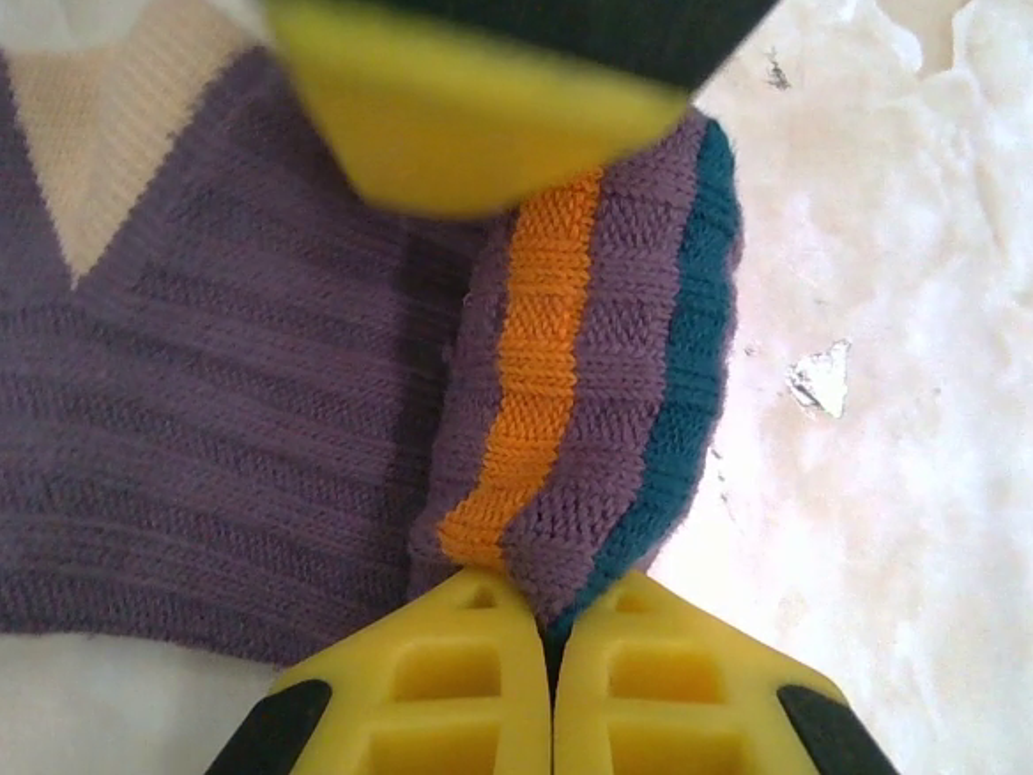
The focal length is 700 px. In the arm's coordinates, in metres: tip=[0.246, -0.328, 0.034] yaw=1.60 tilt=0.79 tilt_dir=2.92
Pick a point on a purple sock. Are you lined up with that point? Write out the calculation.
Purple sock: pixel (206, 386)
Going straight down, the gripper lands at: (527, 605)
Error right in the image ≈ -0.050 m
Error up in the image ≈ 0.030 m
Image right, in the arm's axes = (cos(yaw), sin(yaw)) = (cos(1.60), sin(1.60)) = (-0.029, 1.000)
Image up, in the arm's axes = (-sin(yaw), cos(yaw)) = (-1.000, -0.029)
Move = error right × image right + error up × image up = -0.050 × (-0.029, 1.000) + 0.030 × (-1.000, -0.029) = (-0.029, -0.051) m
Goal = tip + move = (0.246, -0.328) + (-0.029, -0.051) = (0.217, -0.379) m
Length of the move = √((-0.029)² + (-0.051)²) = 0.059 m
Lined up (within 0.02 m)? 0.059 ≥ 0.02, so no
